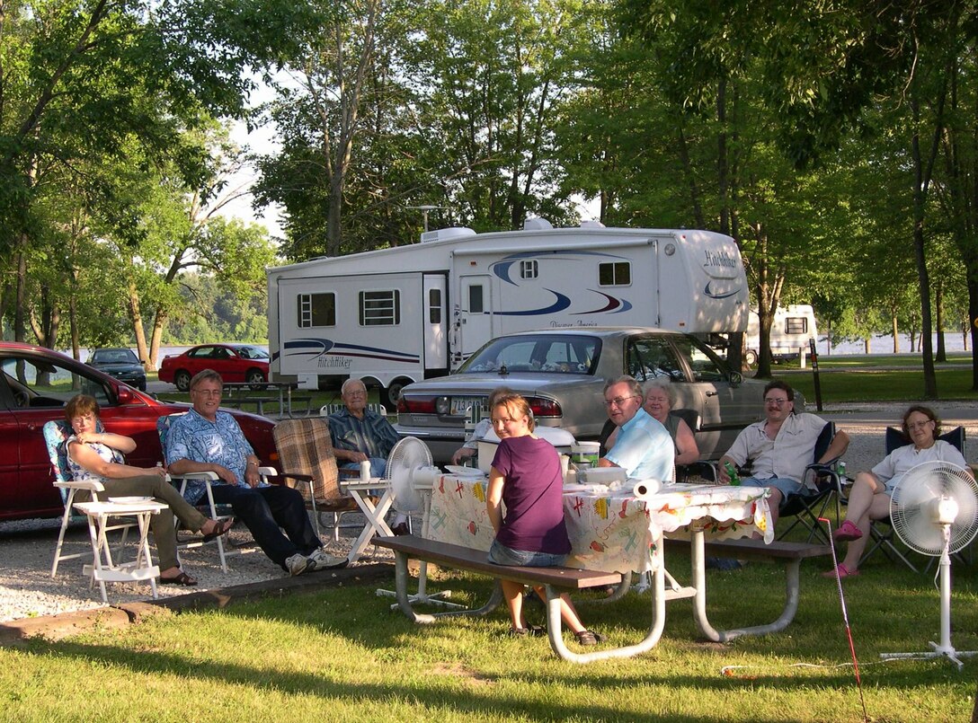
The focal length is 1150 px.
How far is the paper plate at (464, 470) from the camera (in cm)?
618.4
